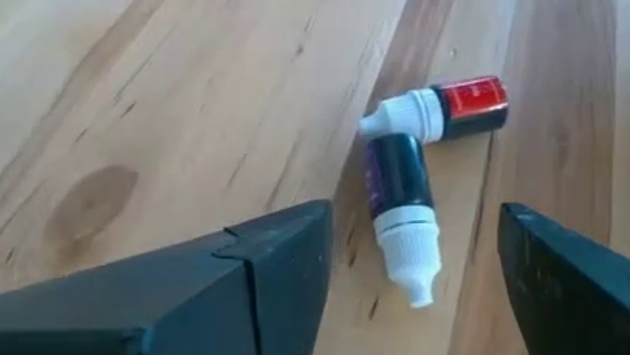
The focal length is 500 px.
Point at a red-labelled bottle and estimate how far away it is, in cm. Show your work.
Pixel: (452, 110)
Endpoints: (359, 126), (507, 101)
Span in pixels = √((507 - 359)² + (126 - 101)²) = 150 px
Physical span ≈ 4.9 cm
Depth = focal length × physical span / span in pixels = 500 × 4.9 / 150 = 16.3 cm
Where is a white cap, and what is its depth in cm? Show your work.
Pixel: (404, 225)
Endpoints: (401, 208), (427, 304)
Span in pixels = √((427 - 401)² + (304 - 208)²) = 99 px
Physical span ≈ 2.7 cm
Depth = focal length × physical span / span in pixels = 500 × 2.7 / 99 = 13.6 cm
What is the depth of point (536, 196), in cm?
16.4
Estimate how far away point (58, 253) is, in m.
0.137
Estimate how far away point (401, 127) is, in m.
0.157
